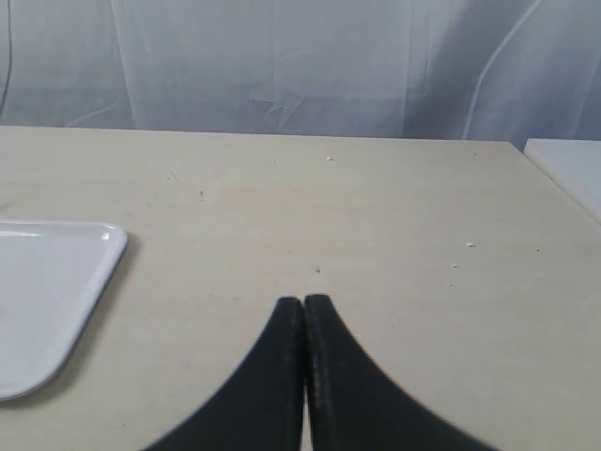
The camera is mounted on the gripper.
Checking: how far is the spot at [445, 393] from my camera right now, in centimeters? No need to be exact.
Maybe 31 centimeters.
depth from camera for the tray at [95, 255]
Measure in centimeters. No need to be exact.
The depth is 42 centimeters.
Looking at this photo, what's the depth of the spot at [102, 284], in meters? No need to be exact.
It's 0.38 meters away.
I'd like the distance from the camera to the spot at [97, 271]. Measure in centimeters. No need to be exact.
Maybe 40 centimeters.
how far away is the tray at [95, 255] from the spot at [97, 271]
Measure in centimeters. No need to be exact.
Estimated: 3 centimeters.
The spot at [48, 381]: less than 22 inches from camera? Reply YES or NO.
YES
